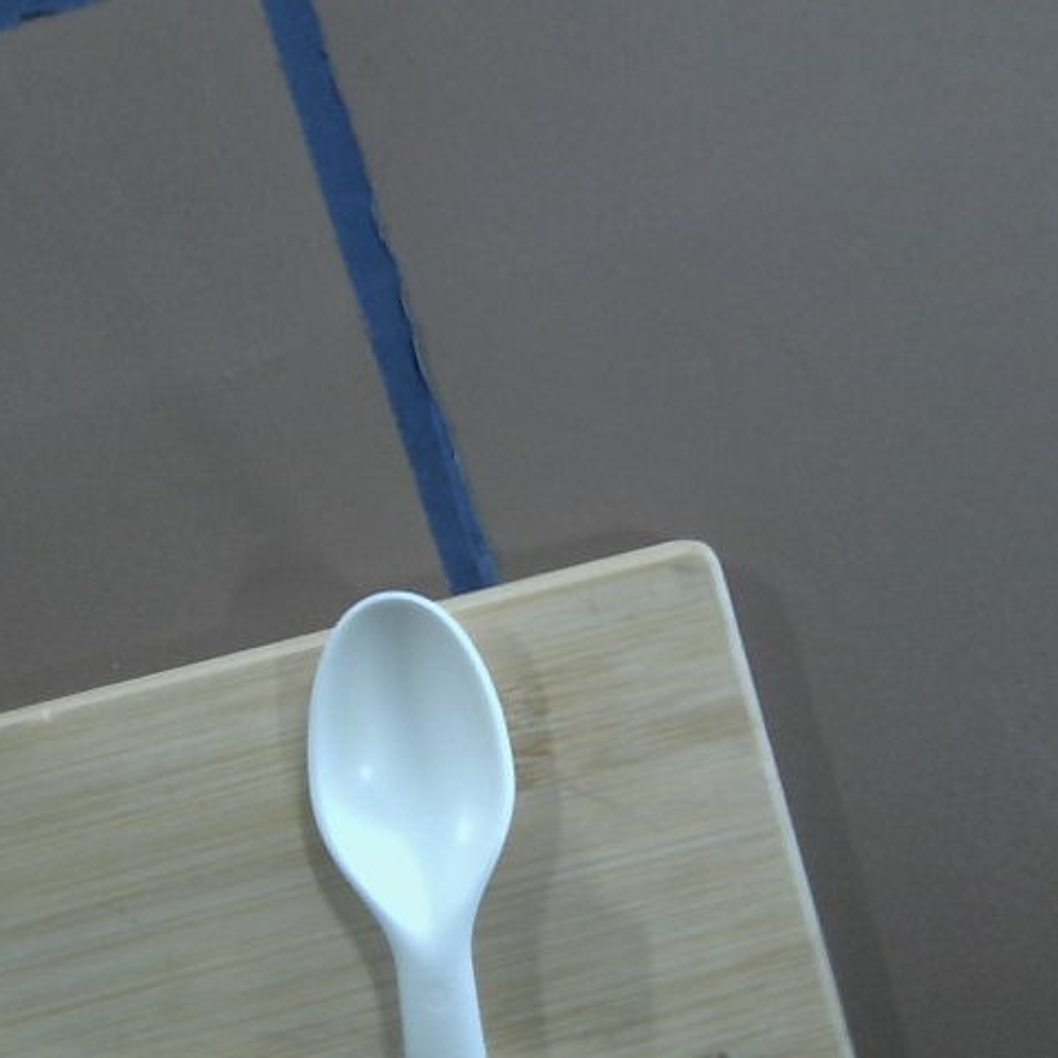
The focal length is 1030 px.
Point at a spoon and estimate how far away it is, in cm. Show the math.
Location: (411, 776)
Opposite edges: (318, 824), (508, 824)
Apparent size = 508 - 318 = 190 px
Real size ≈ 3.1 cm
Distance = focal length * real size / apparent size = 1030 * 3.1 / 190 = 16.8 cm
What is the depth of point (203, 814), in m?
0.176
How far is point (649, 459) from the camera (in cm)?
19.7
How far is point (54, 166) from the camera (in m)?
0.198
